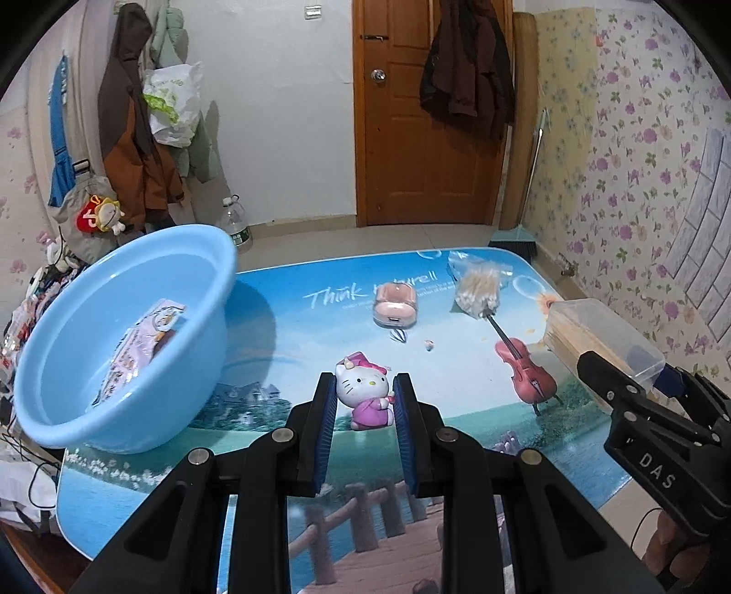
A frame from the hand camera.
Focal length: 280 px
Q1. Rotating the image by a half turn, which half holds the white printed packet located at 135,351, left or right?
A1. right

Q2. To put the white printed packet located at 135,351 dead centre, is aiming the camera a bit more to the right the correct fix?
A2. no

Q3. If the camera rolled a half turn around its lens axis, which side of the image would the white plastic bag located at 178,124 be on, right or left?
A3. right

